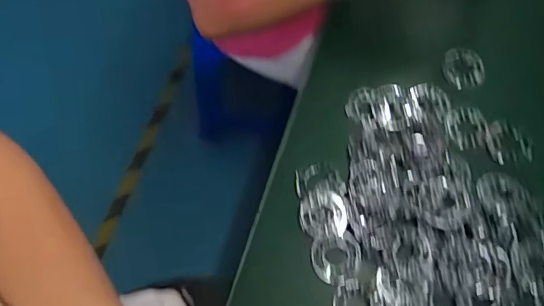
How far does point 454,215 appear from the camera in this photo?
590 mm

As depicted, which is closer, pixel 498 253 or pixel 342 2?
pixel 498 253

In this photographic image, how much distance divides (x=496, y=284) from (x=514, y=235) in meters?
0.07

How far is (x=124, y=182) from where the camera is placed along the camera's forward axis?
4.823ft

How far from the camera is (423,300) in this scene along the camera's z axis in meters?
0.57

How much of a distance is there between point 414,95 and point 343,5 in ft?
0.54

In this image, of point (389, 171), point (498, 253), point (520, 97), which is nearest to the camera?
point (498, 253)

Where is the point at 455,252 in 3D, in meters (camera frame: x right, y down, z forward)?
(0.219, 0.119, 0.577)

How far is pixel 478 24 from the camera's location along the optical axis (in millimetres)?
738

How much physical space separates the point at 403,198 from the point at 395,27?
27.9 centimetres

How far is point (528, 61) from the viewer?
0.73m

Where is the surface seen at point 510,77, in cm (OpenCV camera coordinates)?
(37.3, -11.8, 75.2)

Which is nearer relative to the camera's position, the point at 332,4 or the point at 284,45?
the point at 332,4

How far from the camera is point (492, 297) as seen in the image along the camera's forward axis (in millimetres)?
560

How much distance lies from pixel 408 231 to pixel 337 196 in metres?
0.10

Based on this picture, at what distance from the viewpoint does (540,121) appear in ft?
2.49

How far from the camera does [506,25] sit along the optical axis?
0.72 m

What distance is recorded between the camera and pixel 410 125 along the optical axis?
2.202ft

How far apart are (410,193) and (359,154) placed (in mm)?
82

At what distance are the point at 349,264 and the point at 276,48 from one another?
0.48 m

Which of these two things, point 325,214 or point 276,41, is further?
point 276,41

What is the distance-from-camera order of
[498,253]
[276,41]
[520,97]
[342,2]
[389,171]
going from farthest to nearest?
[276,41] > [520,97] > [342,2] > [389,171] > [498,253]

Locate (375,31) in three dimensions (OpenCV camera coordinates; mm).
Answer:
(157, -187, 735)
